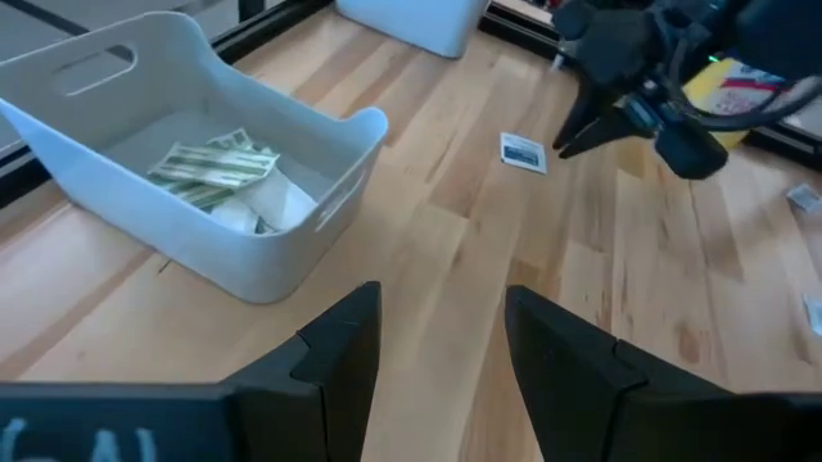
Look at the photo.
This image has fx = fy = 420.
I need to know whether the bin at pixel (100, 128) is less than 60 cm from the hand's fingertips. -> yes
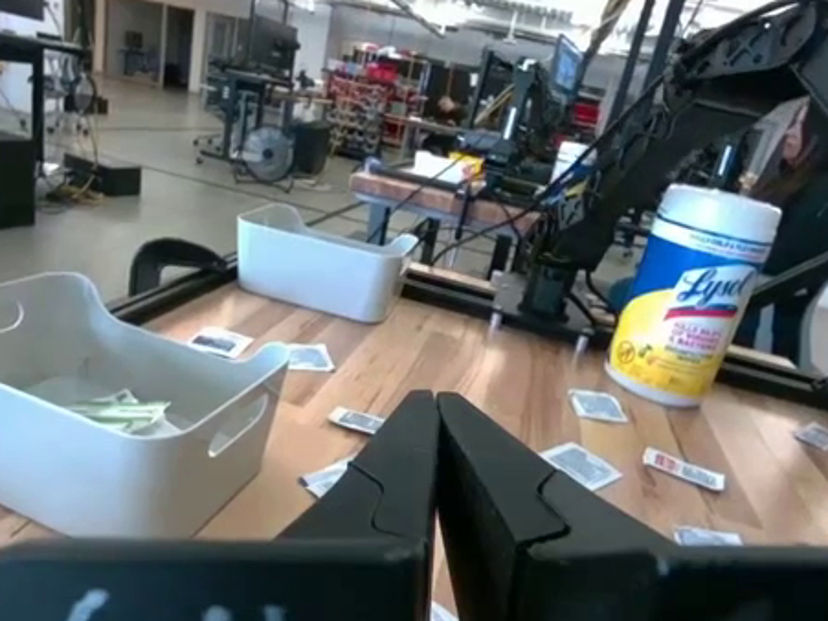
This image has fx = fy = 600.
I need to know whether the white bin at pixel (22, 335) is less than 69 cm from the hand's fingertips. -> yes
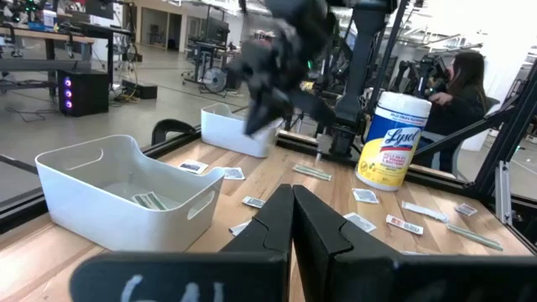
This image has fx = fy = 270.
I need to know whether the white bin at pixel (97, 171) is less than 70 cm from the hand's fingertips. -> yes
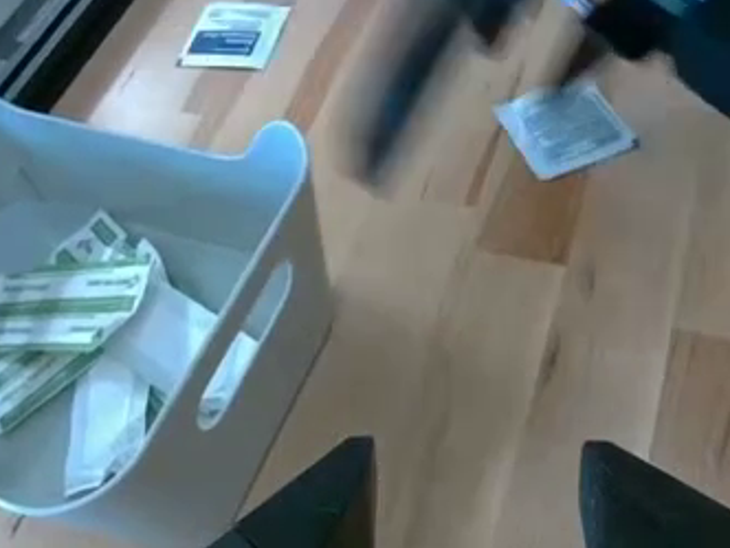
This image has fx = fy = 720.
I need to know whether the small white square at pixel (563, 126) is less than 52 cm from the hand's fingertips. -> yes
